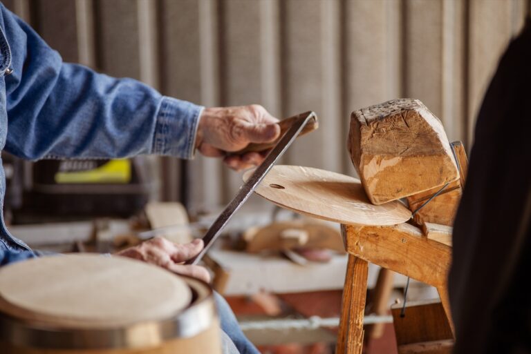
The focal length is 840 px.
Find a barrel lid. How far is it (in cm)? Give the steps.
Location: (326, 197)
Edges: (245, 174), (409, 217)
Size in pixels = sqrt((409 - 245)^2 + (217 - 174)^2) = 170 px
Real size ≈ 25.8 cm
Distance = focal length * real size / size in pixels = 840 * 25.8 / 170 = 127.5 cm
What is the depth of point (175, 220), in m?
2.32
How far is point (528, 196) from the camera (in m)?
0.88
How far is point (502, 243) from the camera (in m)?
0.90
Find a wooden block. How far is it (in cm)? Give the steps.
Location: (399, 150)
Edges: (350, 119), (454, 180)
Size in pixels = sqrt((454 - 350)^2 + (180 - 119)^2) = 121 px
Real size ≈ 18.2 cm
Distance = focal length * real size / size in pixels = 840 * 18.2 / 121 = 126.3 cm
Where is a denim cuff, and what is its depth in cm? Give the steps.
Location: (176, 128)
Edges: (172, 155), (180, 100)
Size in pixels = sqrt((180 - 172)^2 + (155 - 100)^2) = 56 px
Real size ≈ 10.7 cm
Distance = focal length * real size / size in pixels = 840 * 10.7 / 56 = 160.5 cm
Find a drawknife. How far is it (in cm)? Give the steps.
Location: (258, 174)
Edges: (189, 263), (310, 111)
Size in pixels = sqrt((310 - 189)^2 + (263 - 111)^2) = 194 px
Real size ≈ 30.1 cm
Distance = focal length * real size / size in pixels = 840 * 30.1 / 194 = 130.3 cm
